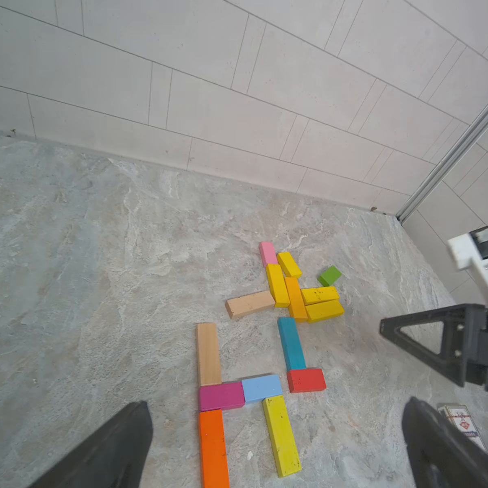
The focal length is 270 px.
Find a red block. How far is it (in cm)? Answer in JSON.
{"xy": [307, 380], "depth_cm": 42.5}
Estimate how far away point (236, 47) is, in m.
0.53
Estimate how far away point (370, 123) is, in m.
0.72
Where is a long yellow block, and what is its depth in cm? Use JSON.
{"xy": [277, 285], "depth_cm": 52.1}
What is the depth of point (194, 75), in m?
0.54
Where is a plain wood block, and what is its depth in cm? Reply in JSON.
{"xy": [209, 367], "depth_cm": 37.6}
